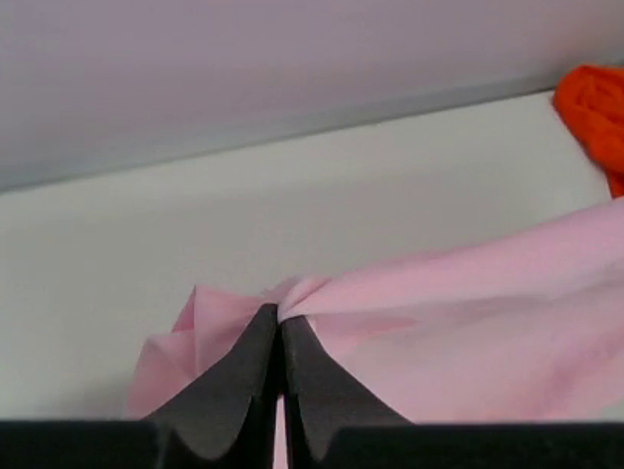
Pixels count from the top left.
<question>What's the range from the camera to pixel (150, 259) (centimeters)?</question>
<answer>Approximately 54.2 cm.</answer>
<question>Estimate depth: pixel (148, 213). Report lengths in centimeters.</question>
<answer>Approximately 56.3 cm.</answer>
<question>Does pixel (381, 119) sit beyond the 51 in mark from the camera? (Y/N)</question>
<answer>N.</answer>
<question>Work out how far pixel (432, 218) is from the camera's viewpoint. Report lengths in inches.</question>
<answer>Approximately 25.1 in.</answer>
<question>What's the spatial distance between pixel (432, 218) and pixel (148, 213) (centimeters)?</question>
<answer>Approximately 28.9 cm.</answer>
